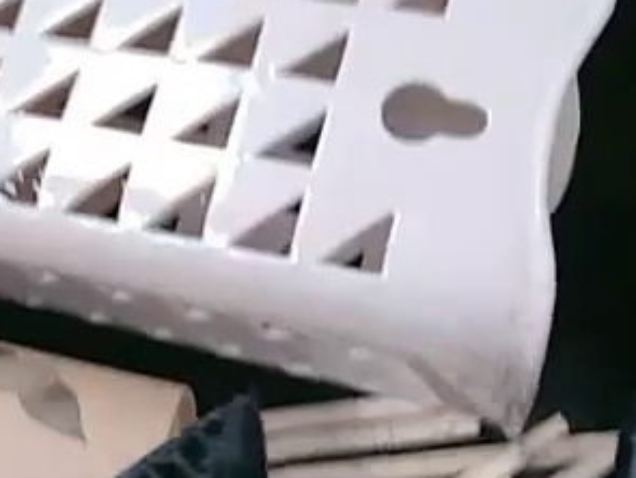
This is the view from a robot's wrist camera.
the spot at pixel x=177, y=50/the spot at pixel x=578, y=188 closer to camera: the spot at pixel x=177, y=50
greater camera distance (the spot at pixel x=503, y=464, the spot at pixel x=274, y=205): the spot at pixel x=503, y=464
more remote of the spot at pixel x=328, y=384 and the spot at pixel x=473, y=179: the spot at pixel x=328, y=384
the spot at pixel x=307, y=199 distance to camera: 175mm
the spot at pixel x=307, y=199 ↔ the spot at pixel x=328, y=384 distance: 68mm
